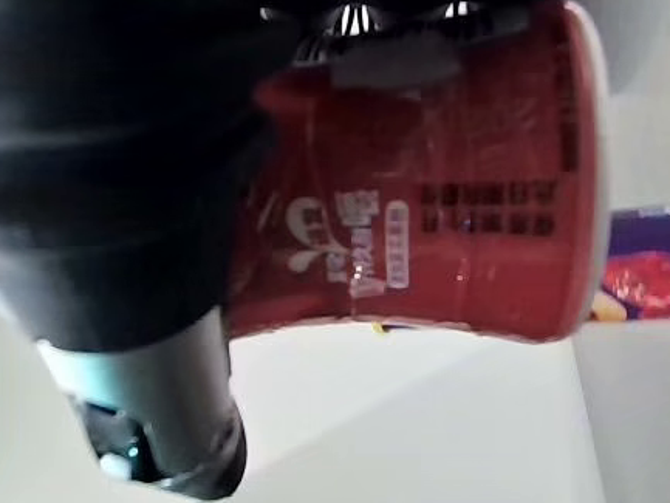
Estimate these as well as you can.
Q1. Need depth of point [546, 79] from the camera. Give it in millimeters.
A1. ~77 mm.

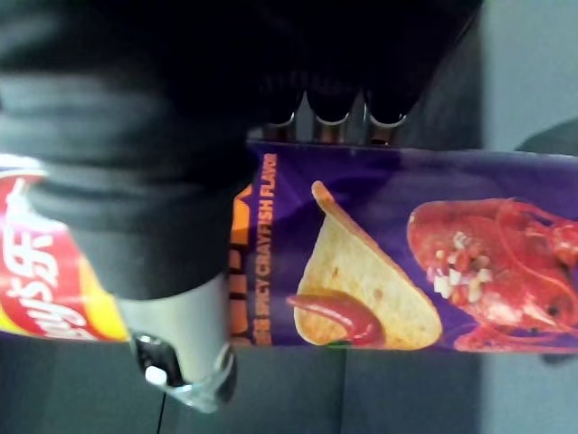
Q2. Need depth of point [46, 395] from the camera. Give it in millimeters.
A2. ~292 mm.

